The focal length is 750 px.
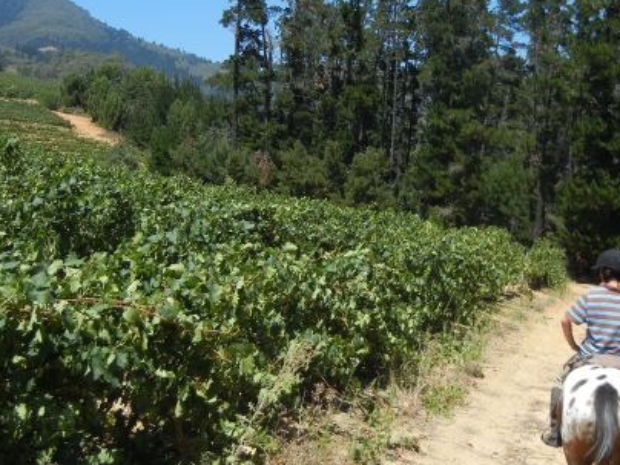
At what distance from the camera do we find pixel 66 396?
433 centimetres

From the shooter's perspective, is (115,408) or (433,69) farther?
(433,69)

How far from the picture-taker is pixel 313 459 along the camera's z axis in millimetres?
6327

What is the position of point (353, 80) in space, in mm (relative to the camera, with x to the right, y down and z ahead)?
(3147, -10949, 53883)

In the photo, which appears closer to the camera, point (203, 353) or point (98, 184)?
point (203, 353)

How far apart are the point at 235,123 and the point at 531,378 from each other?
145 feet

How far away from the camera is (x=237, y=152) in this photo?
156 feet

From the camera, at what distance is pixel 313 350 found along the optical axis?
23.4 ft

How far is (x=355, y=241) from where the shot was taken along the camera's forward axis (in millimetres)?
12780

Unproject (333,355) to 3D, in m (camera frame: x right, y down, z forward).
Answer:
(0.23, 1.20, 7.43)

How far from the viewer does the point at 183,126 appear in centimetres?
6849

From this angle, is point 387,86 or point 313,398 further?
point 387,86

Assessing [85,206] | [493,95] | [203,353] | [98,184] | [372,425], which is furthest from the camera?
[493,95]

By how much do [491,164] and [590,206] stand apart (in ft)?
41.0

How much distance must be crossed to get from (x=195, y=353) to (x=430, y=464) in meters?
3.02

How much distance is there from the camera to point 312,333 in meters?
7.03

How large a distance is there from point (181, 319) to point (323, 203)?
1508cm

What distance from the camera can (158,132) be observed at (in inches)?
2542

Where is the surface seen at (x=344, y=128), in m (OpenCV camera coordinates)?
(2.38, -7.22, 51.80)

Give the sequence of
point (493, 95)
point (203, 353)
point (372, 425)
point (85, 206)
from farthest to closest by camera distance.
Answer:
point (493, 95) > point (85, 206) > point (372, 425) > point (203, 353)

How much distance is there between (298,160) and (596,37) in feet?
61.7

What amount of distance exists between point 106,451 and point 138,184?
1040 centimetres

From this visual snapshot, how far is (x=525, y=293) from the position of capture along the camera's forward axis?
22853 millimetres
